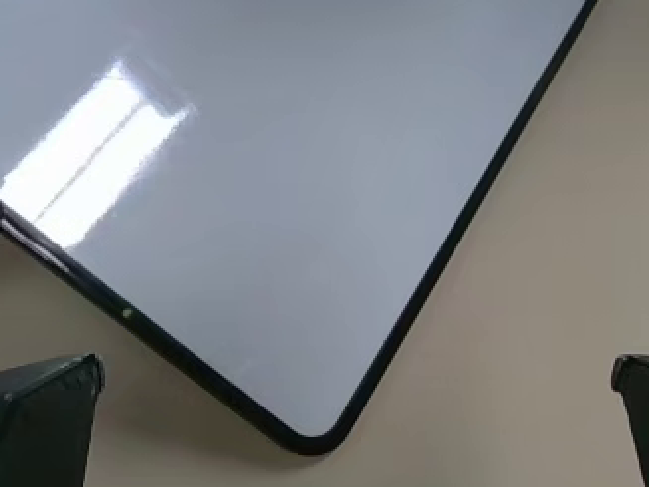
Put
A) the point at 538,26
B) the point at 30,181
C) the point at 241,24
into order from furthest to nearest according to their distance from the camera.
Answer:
the point at 538,26 > the point at 241,24 > the point at 30,181

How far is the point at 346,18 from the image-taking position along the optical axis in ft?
0.810

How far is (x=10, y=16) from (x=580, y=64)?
194 millimetres

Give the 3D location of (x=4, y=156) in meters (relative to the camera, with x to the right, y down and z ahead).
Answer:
(-0.075, -0.021, 0.184)

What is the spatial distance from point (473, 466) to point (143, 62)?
13.5cm

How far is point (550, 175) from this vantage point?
258 mm

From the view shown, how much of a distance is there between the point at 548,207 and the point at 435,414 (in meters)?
0.081

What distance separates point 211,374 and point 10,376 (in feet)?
0.360

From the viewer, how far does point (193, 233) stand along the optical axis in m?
0.202

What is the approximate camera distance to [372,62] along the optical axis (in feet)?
0.809

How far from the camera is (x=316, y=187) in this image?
0.733ft

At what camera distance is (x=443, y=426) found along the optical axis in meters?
0.205

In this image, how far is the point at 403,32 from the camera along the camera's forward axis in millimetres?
257

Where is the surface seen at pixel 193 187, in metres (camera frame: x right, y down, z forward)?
(-0.034, -0.014, 0.205)

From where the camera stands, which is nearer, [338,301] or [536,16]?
[338,301]

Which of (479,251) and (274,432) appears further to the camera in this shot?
(479,251)

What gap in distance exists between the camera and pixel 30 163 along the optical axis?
18.7cm

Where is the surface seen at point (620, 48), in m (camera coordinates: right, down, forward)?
(0.107, -0.070, 0.294)

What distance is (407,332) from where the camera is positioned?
0.222 m

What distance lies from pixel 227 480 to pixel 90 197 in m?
0.080

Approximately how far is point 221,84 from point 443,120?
7.5 centimetres

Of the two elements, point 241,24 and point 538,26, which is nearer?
point 241,24

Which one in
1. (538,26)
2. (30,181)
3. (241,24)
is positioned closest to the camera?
(30,181)
